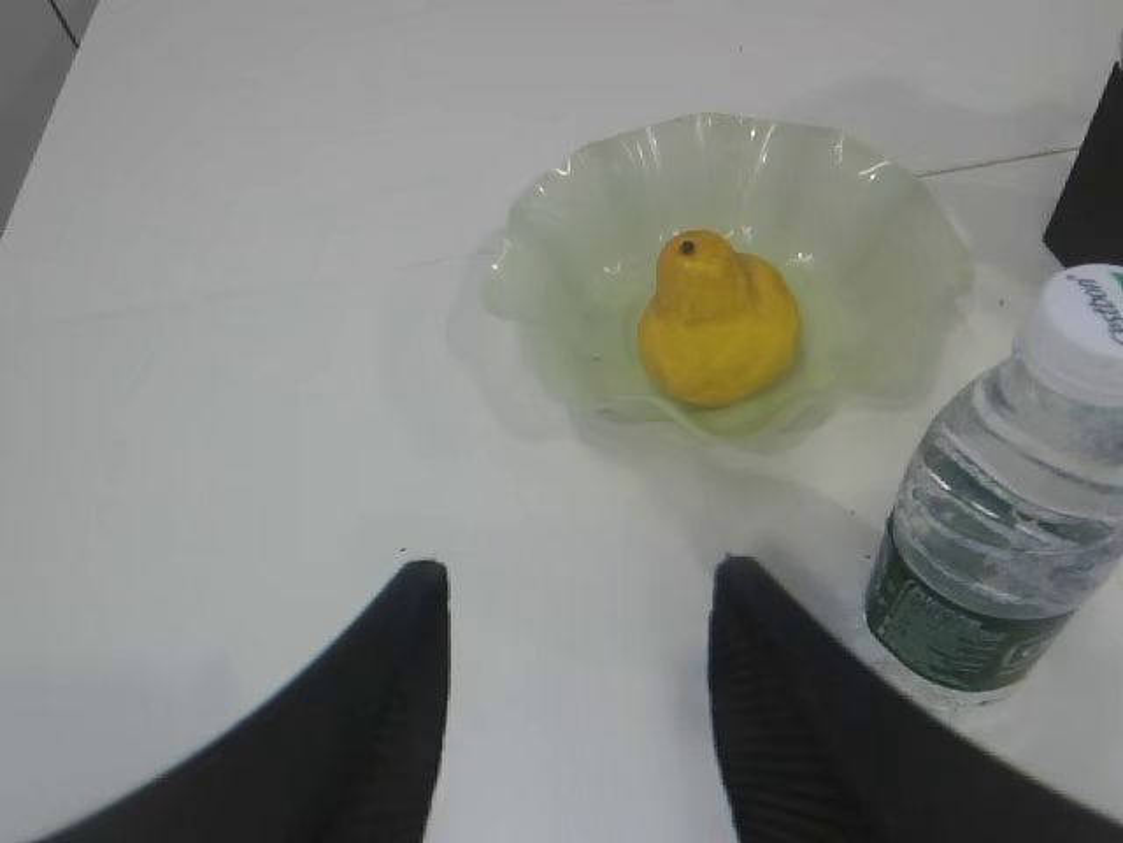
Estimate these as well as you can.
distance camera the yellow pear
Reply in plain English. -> Around 0.368m.
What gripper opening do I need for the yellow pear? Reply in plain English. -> 0.069m or so.
